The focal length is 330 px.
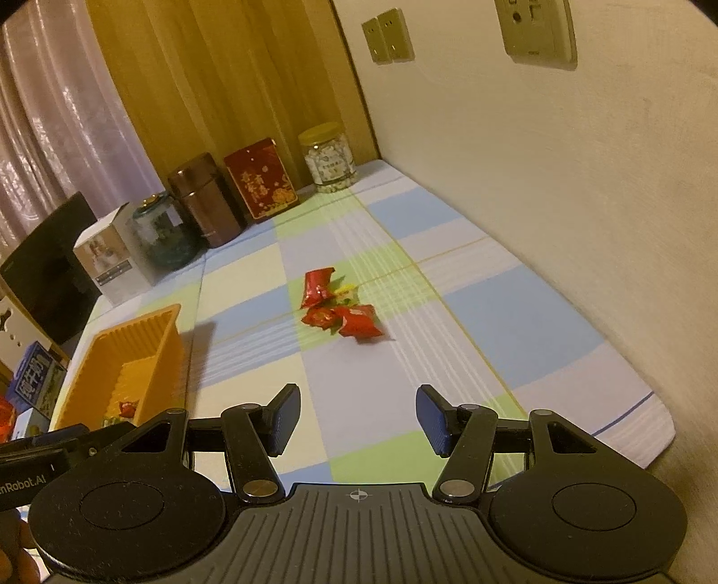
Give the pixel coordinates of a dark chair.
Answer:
[50, 265]

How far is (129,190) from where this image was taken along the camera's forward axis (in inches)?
51.20

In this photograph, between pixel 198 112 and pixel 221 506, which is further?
pixel 198 112

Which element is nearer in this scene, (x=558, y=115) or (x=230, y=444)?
(x=230, y=444)

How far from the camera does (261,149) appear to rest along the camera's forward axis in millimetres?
594

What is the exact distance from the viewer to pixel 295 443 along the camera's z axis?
302mm

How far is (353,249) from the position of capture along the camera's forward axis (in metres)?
0.51

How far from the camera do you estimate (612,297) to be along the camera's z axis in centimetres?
24.7

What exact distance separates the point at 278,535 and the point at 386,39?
1.988 feet

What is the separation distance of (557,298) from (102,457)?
39.3cm

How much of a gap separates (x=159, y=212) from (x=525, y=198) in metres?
0.67

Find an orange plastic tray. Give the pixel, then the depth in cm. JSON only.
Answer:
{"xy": [97, 360], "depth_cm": 43.6}

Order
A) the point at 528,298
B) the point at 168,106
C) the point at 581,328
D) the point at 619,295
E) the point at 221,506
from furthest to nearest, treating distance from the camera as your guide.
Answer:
the point at 168,106 → the point at 528,298 → the point at 581,328 → the point at 619,295 → the point at 221,506

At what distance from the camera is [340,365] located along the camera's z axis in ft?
1.17

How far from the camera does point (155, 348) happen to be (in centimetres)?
46.7

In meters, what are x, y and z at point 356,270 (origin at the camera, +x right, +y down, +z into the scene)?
(0.000, -0.057, 0.469)

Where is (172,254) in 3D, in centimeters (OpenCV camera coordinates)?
(-40.1, -12.3, 64.8)

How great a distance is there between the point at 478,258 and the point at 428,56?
28.8 centimetres

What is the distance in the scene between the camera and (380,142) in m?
0.73
